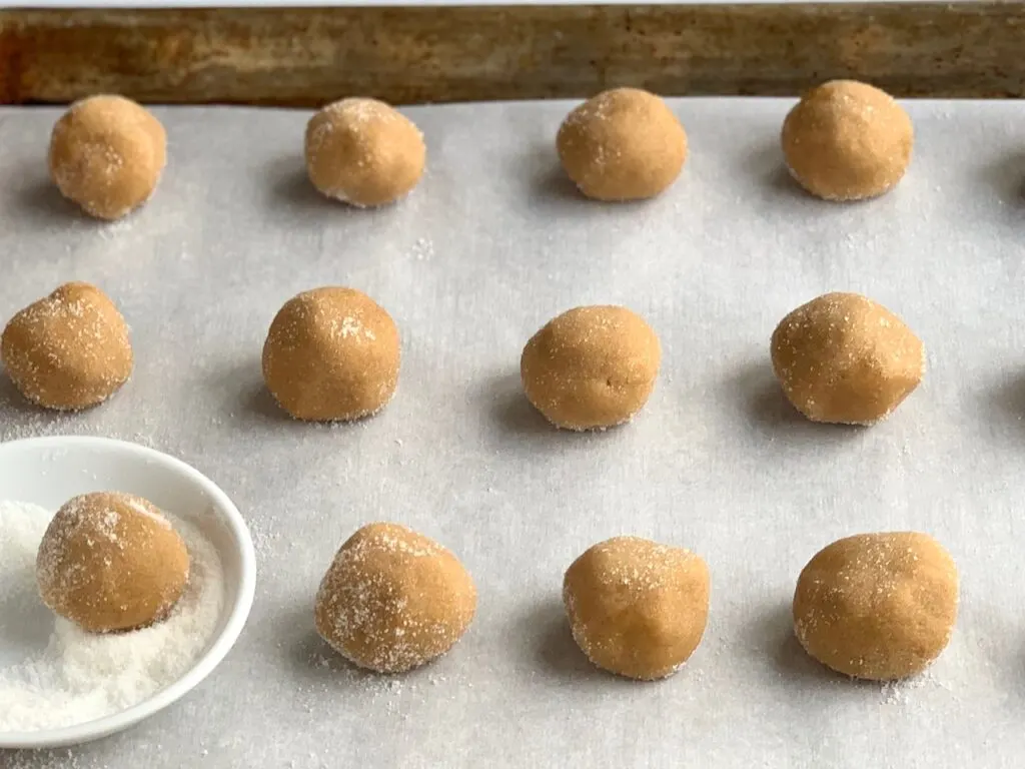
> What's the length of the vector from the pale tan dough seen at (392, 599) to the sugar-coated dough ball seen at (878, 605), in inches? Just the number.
3.8
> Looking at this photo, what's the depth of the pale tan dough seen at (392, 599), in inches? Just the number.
16.8
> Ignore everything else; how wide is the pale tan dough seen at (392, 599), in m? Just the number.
0.032
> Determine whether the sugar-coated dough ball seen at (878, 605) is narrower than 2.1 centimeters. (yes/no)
No
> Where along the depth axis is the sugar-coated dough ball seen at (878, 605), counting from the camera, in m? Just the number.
0.428
